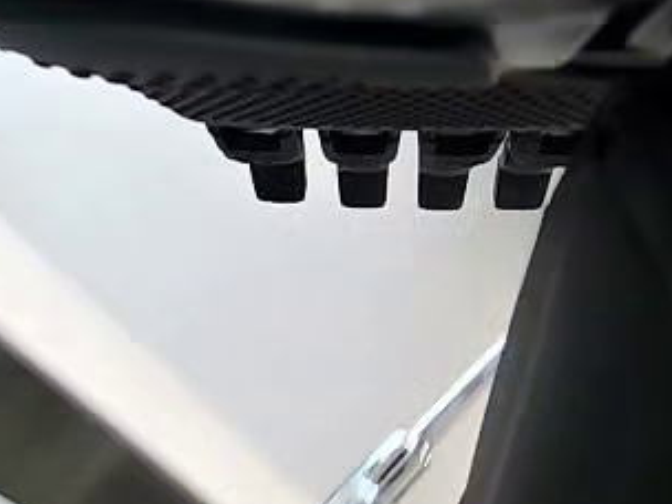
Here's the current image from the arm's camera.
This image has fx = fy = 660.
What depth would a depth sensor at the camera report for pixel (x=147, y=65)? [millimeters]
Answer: 58 mm.
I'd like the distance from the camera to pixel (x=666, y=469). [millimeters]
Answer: 50 mm.
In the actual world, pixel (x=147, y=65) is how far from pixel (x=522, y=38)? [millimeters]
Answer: 31 mm.
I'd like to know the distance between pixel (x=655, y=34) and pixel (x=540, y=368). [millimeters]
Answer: 29 mm.
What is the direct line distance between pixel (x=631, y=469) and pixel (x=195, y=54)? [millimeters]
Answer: 49 mm.
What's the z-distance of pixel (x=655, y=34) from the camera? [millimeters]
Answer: 47 mm.
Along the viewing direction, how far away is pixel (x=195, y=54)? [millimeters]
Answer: 56 mm.
